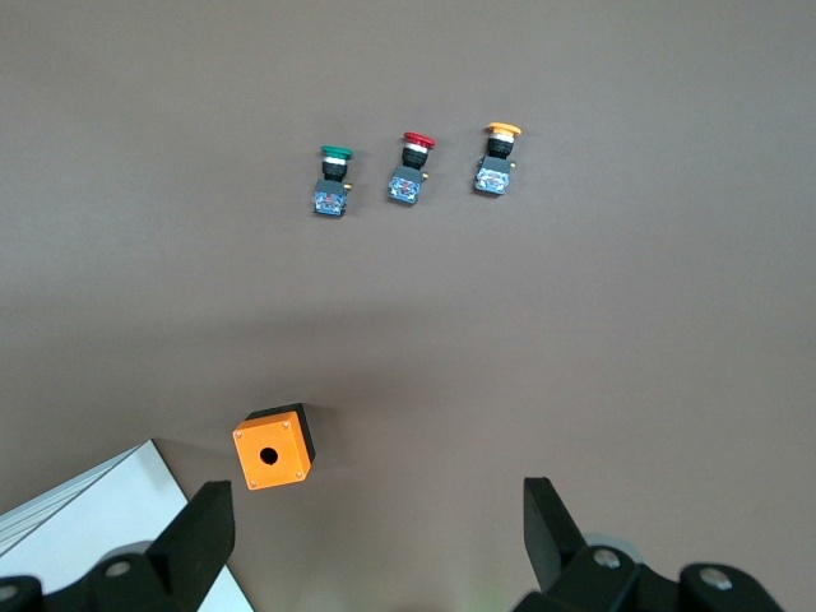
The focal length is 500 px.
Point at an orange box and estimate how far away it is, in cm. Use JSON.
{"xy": [273, 439], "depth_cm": 58.7}
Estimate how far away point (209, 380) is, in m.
0.643
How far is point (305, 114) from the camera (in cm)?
58.6
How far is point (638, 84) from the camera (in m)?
0.570
